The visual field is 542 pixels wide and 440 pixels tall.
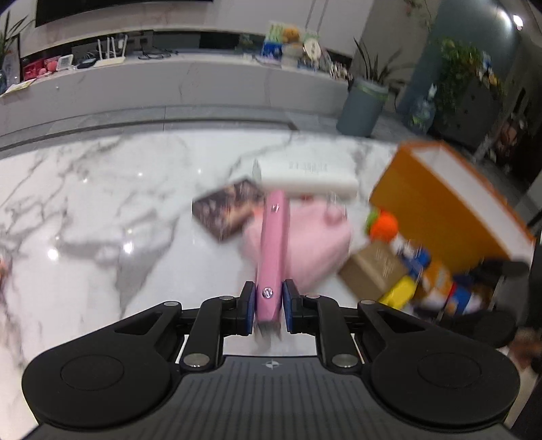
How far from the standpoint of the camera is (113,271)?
22.6 centimetres

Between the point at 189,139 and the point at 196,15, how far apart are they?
4.774ft

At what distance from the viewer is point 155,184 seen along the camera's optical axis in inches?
12.86

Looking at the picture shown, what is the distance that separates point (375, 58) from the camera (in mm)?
1663

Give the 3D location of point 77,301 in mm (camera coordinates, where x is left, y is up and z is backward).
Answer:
(196, -78, -191)

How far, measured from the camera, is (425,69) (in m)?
1.840

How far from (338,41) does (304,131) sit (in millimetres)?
927

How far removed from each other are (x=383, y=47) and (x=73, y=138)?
2.420 meters

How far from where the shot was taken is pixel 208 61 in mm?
1270

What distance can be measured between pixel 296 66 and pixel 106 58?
131.0cm

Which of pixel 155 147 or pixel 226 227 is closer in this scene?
pixel 226 227

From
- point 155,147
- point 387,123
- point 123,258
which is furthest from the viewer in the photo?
point 387,123

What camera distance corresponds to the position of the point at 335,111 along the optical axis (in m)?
1.794

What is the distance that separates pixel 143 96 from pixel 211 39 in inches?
24.32

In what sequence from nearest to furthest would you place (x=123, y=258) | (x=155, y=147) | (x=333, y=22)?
(x=123, y=258), (x=155, y=147), (x=333, y=22)

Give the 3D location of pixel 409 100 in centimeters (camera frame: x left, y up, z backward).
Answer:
(-145.6, 130.2, -213.1)

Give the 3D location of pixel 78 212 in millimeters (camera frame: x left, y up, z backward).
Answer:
(254, 16, -261)

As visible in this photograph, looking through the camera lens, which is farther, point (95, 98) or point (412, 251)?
point (95, 98)

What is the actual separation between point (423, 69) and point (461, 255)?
8.488 feet

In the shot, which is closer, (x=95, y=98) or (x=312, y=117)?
(x=95, y=98)

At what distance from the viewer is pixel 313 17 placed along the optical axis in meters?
1.357

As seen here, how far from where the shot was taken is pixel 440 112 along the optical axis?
211.6cm

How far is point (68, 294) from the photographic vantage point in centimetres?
19.1
